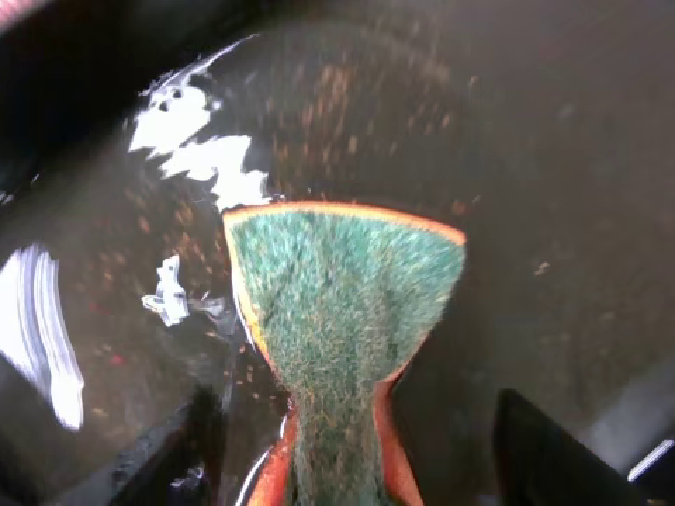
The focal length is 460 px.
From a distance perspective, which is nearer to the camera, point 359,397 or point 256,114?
point 359,397

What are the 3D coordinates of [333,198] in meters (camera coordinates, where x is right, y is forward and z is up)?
(-0.001, 0.127, 0.015)

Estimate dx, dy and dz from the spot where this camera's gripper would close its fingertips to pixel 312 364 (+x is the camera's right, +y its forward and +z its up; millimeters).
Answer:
(-9, 0, 11)

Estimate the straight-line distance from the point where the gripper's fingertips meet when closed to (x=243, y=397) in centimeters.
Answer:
4.2

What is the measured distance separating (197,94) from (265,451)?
0.322 feet

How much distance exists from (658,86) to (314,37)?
106 millimetres

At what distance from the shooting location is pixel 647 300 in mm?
134

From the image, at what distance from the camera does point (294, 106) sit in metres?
0.126

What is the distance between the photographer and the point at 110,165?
12.1 cm

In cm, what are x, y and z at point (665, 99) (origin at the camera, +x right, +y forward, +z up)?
(10.1, 13.4, 4.7)

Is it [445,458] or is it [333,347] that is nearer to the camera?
[333,347]

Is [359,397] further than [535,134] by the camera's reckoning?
No

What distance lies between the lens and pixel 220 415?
0.125 metres

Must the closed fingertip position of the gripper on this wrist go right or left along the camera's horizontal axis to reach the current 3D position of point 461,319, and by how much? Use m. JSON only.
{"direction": "right", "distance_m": 0.032}

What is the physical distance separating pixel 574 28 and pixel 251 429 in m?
0.149

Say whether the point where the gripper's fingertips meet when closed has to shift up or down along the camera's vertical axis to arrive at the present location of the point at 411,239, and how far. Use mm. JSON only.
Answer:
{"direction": "up", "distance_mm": 37}

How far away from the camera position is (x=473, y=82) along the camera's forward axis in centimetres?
13.0

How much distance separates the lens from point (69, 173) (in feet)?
0.395

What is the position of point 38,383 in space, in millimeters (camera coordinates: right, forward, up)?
(-77, 120, -34)

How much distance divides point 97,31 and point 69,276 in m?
0.061

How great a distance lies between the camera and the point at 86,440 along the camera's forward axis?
12.2 centimetres

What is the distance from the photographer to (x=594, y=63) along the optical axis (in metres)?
0.133

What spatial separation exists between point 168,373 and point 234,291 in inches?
1.09

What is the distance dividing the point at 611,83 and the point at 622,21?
0.064ft

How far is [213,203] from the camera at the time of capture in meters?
0.124
